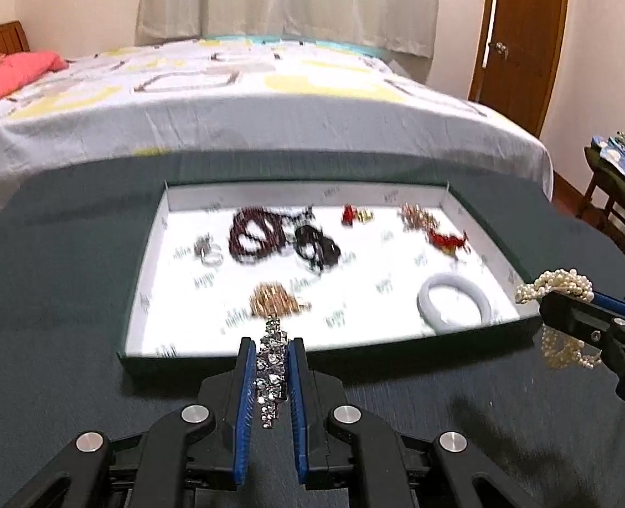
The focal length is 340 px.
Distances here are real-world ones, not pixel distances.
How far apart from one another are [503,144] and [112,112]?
2.430 ft

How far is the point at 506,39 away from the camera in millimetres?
1669

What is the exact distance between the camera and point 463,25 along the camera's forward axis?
1652 mm

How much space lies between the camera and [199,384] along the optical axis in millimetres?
193

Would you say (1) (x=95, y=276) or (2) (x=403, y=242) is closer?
(1) (x=95, y=276)

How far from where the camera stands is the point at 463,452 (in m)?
0.061

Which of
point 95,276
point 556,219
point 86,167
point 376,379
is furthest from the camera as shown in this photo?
point 556,219

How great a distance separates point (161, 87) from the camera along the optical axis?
576 millimetres

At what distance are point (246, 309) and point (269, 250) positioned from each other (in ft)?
0.231

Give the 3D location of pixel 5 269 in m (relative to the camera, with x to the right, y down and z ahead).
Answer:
(-0.305, 0.012, 0.238)

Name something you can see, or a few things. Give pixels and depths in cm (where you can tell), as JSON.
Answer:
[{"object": "white bangle", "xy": [455, 304]}, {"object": "door", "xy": [527, 8]}, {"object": "shallow white-lined tray", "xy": [483, 218]}, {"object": "bed", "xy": [217, 96], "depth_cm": 50.1}, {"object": "pearl bracelet", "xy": [555, 287]}]

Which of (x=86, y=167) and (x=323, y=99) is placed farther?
(x=323, y=99)

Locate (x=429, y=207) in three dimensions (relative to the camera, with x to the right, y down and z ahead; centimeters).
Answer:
(14.5, -5.8, 40.1)

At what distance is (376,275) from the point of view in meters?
0.295

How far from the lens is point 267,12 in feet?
4.725

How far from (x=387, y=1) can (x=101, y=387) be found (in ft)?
6.722

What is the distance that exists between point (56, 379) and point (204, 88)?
0.545m

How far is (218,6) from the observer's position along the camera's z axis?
1.380 m
